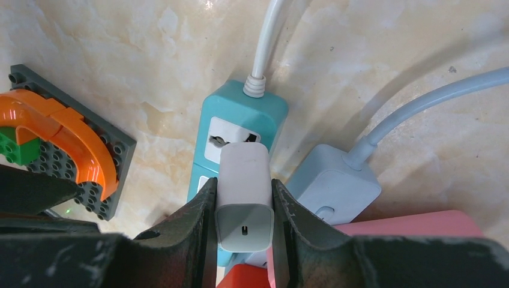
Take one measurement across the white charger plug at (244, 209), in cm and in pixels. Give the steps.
Actual size ≈ 5.6 cm
Opposite edges: (244, 142), (244, 252)
Apparent size = 252 - 142 = 110 px
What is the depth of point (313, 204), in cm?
16.4
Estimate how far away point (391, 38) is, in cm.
13.9
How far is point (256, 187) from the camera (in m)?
0.118
